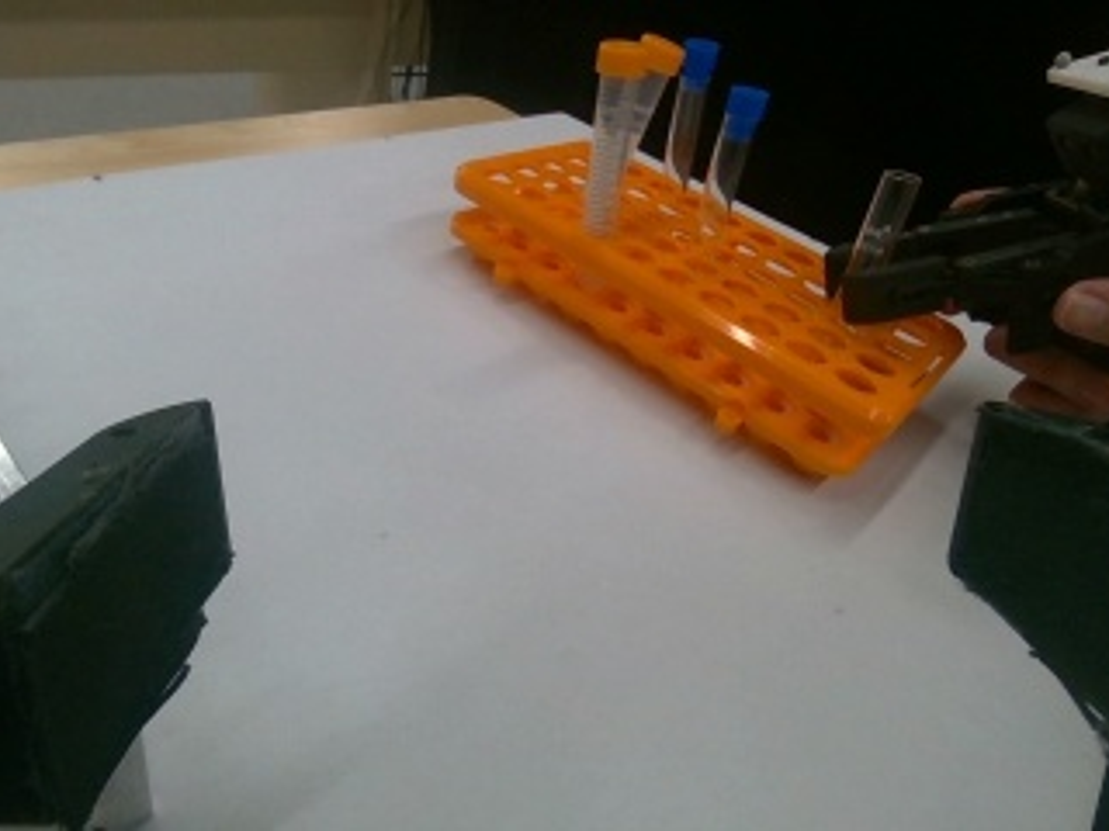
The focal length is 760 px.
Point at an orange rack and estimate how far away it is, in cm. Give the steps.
Position in the image: (705, 302)
Edges: (463, 167), (907, 417)
Apparent span = sqrt((907 - 463)**2 + (417 - 167)**2) = 510 px
Actual span ~ 24.2 cm
Distance = focal length * actual span / apparent span = 760 * 24.2 / 510 = 36.1 cm
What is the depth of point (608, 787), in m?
0.203
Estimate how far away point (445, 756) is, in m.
0.200
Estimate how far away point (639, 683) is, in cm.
23.0
